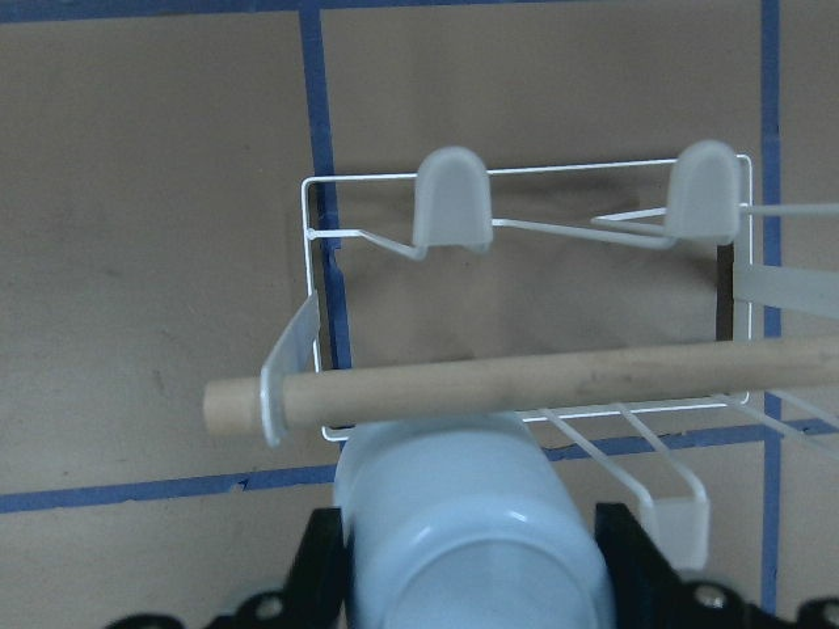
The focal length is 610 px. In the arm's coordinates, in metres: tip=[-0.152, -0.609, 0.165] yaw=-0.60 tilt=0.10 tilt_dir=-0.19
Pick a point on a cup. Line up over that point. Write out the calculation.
Cup: at (459, 526)
Spot straight below the gripper: (467, 533)
Gap right in the picture ≈ -0.005 m
Gap up in the picture ≈ 0.013 m
Picture right, in the arm's axes = (cos(yaw), sin(yaw)) = (cos(-0.60), sin(-0.60)) = (0.825, -0.565)
Picture up, in the arm's axes = (-sin(yaw), cos(yaw)) = (0.565, 0.825)
Move = gap right × picture right + gap up × picture up = -0.005 × (0.825, -0.565) + 0.013 × (0.565, 0.825) = (0.003, 0.014) m
Goal = tip + move = (-0.152, -0.609) + (0.003, 0.014) = (-0.149, -0.595) m
Distance to move = √(0.003² + 0.014²) = 0.014 m
Lined up before moving (within 0.02 m)? 0.014 < 0.02, so yes
